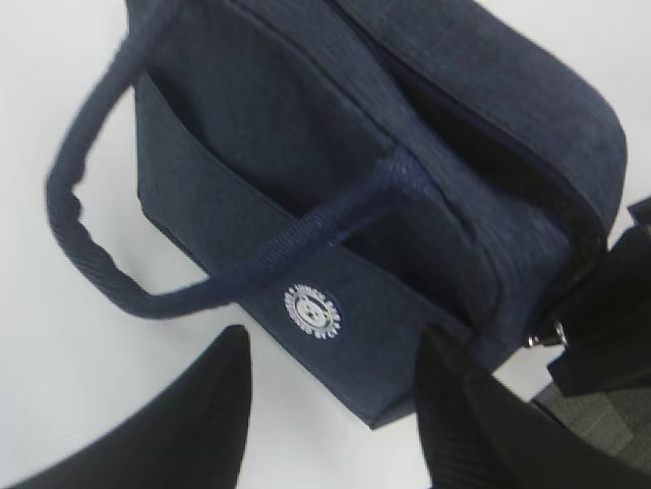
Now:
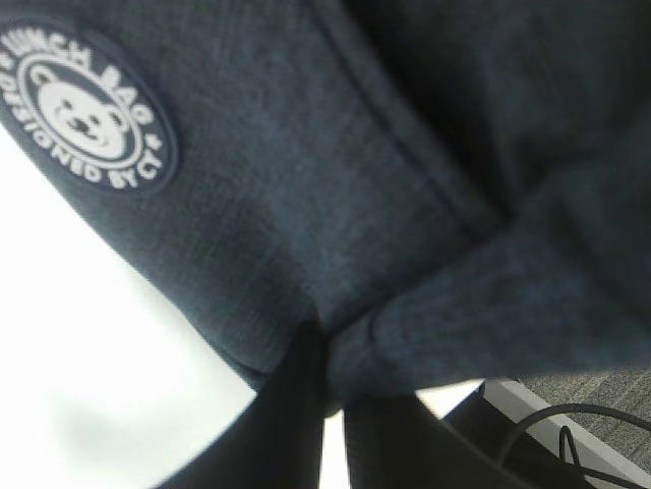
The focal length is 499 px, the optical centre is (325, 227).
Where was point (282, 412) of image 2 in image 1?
on the gripper
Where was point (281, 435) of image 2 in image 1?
on the gripper
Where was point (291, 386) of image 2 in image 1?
on the gripper
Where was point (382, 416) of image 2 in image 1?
on the gripper
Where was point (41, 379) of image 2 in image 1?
hidden
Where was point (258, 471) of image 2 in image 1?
on the gripper
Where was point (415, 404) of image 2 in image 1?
on the gripper
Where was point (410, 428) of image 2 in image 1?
on the gripper
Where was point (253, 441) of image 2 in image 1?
on the gripper
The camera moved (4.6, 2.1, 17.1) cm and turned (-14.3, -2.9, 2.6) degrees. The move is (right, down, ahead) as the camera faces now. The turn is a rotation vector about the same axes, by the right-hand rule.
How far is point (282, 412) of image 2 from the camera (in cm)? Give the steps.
In image 1: it moves with the camera, so can't triangulate
Estimated depth ≈ 8.0 cm
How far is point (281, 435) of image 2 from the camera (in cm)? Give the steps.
In image 1: it moves with the camera, so can't triangulate
Estimated depth ≈ 7.4 cm
